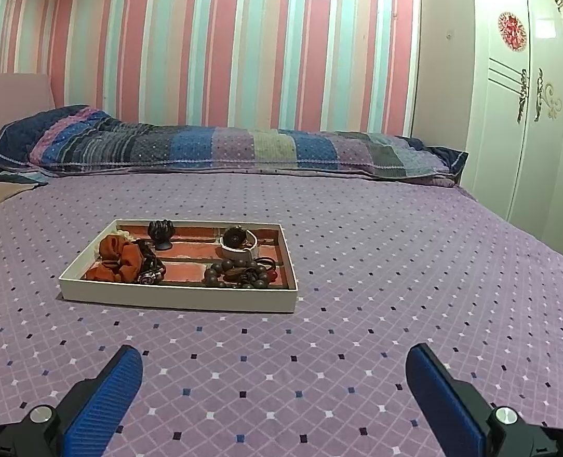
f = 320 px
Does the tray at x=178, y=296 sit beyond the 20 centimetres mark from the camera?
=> yep
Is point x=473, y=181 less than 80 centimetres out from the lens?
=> nope
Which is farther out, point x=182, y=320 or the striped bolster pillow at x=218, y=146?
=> It's the striped bolster pillow at x=218, y=146.
